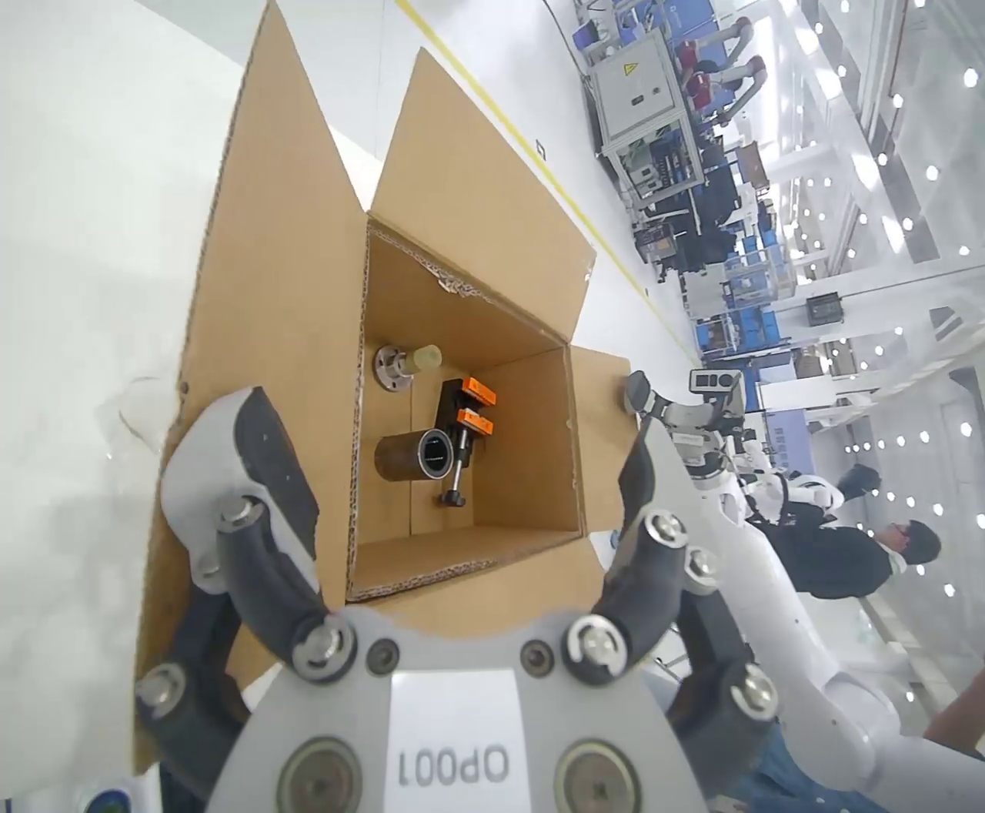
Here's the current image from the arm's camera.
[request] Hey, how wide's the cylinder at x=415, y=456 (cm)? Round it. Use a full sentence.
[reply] The cylinder at x=415, y=456 is roughly 5 cm across.
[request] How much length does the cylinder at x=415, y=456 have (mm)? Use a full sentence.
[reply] The overall length of the cylinder at x=415, y=456 works out to 85 mm.
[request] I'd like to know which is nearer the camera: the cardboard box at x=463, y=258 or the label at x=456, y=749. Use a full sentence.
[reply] Between the cardboard box at x=463, y=258 and the label at x=456, y=749, the one that comes first in depth is the label.
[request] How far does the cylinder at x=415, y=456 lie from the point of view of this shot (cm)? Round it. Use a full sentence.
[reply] The cylinder at x=415, y=456 is at a depth of 36 cm.
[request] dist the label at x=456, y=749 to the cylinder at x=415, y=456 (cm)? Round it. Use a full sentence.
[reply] Going straight from the label at x=456, y=749 to the cylinder at x=415, y=456 covers 31 cm.
